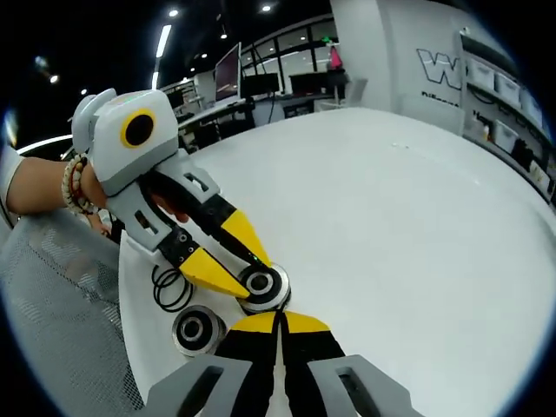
[request] Camera distance of the gripped wheel at 268,289?
[reply] Approx. 12.1 centimeters
[request] What distance is the loose wheel at 193,330 from the camera at?
[reply] Approx. 10.1 centimeters
[request] What is the distance between the camera and the surface at 316,69?
[reply] Approx. 252.7 centimeters
[request] How much further from the lens than the surface at 212,327 is the surface at 349,217?
[reply] Approx. 8.9 centimeters
[request] depth from camera for the surface at 148,158
[reply] Approx. 10.7 centimeters
[request] Estimate depth: the surface at 401,91.
[reply] Approx. 126.9 centimeters
[request] So how far away from us is the surface at 160,320 in this picture?
[reply] Approx. 12.5 centimeters
